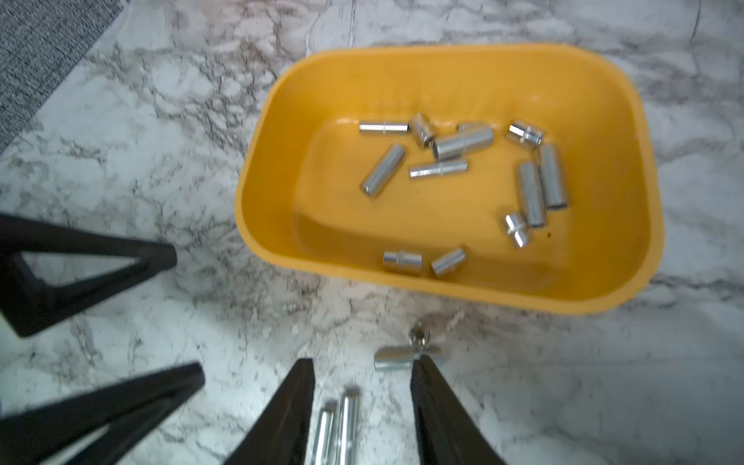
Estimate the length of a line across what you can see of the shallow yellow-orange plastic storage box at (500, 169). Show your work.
True span ≈ 24.4 cm
Edges: (254, 133), (658, 193)
Span in the image = √((658 - 254)² + (193 - 133)²) = 408 px
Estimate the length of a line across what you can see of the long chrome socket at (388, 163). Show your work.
True span ≈ 5.2 cm
Edges: (365, 194), (402, 146)
Span in the image = √((402 - 365)² + (194 - 146)²) = 61 px
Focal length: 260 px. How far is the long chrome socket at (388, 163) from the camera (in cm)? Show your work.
Depth = focal length × true span / span in the image = 260 × 5.2 / 61 = 22.2 cm
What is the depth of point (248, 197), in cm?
18.5
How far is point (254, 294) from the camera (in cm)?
22.8
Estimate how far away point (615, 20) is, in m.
0.26
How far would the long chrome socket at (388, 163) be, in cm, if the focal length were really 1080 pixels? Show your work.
Depth = focal length × true span / span in the image = 1080 × 5.2 / 61 = 92.1 cm
